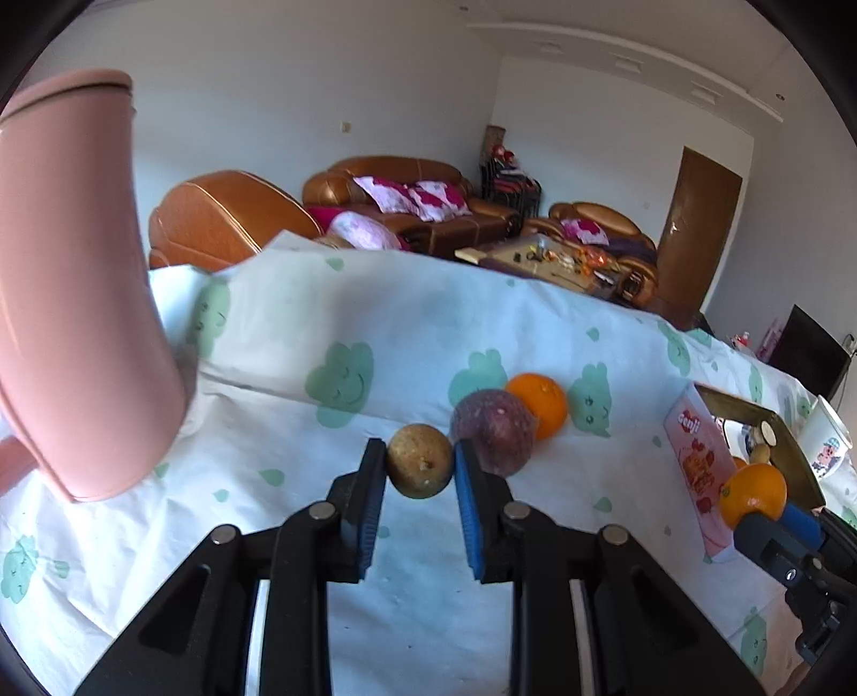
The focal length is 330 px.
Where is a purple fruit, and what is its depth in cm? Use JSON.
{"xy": [495, 419], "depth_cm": 15.7}
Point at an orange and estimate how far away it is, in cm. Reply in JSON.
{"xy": [542, 397], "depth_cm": 19.5}
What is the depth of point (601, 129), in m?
2.857
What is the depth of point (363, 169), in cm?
223.8
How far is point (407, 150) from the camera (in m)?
2.788
